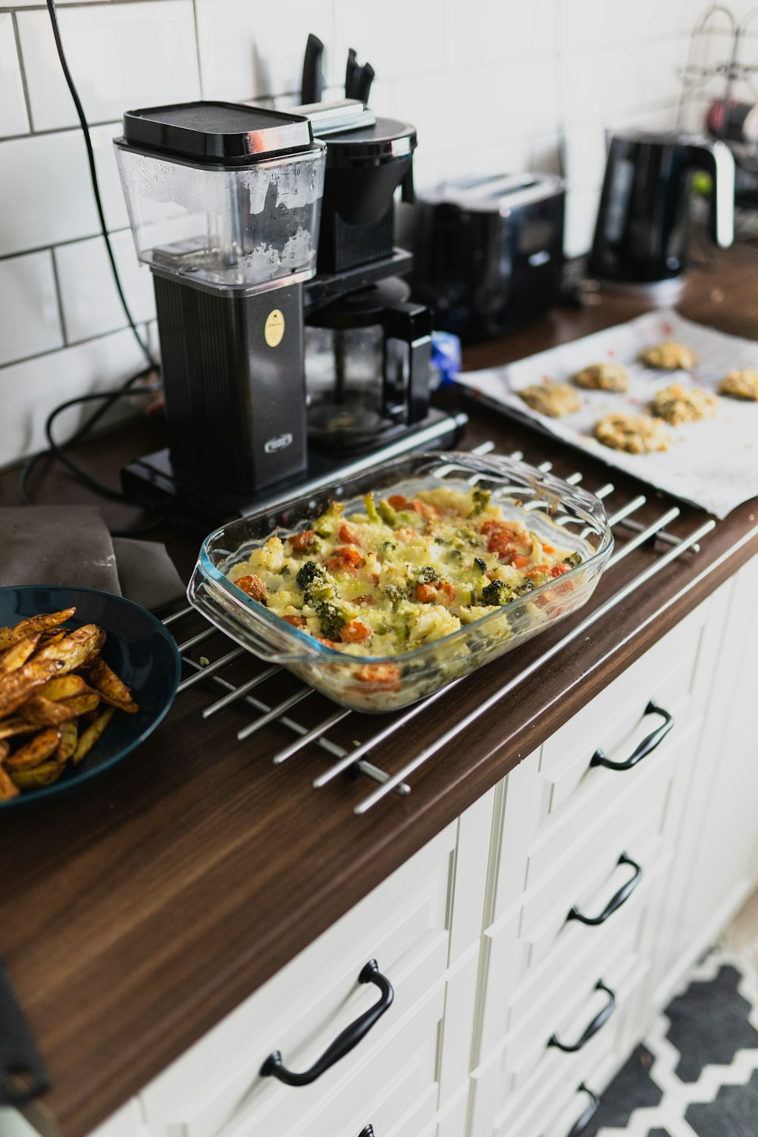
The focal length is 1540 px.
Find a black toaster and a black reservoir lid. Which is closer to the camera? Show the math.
Black toaster: pixel (489, 252), depth ~ 168.7 cm
Black reservoir lid: pixel (216, 132), depth ~ 116.4 cm
Comparison: 116.4 < 168.7
Answer: black reservoir lid
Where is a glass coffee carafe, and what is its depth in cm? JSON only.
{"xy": [368, 365], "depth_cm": 142.2}
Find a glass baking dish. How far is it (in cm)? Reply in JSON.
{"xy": [433, 654], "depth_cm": 108.4}
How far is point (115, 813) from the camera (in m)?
1.051
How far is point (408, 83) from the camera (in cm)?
166.5
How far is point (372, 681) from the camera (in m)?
1.069
